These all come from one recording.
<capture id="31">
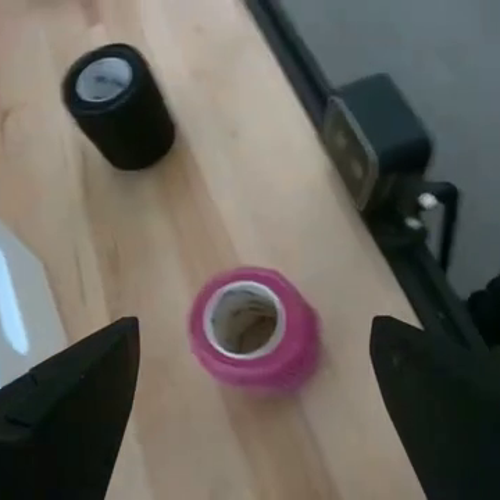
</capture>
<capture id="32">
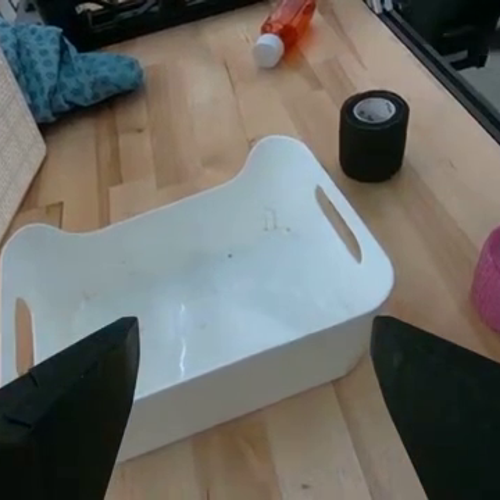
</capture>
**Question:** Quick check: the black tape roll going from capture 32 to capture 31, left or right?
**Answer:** left

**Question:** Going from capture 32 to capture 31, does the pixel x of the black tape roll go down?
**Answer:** yes

